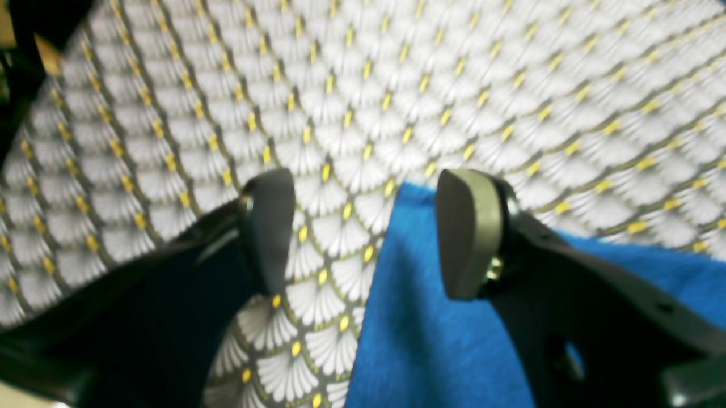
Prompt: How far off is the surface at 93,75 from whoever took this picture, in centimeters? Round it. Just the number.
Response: 21

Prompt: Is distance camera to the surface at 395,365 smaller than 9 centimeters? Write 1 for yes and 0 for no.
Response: 0

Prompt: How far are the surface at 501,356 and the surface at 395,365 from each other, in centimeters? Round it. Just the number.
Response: 6

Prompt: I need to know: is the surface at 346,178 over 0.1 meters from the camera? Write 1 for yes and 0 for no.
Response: 1

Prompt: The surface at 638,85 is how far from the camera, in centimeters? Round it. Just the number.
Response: 20

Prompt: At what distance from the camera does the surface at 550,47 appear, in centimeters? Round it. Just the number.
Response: 21

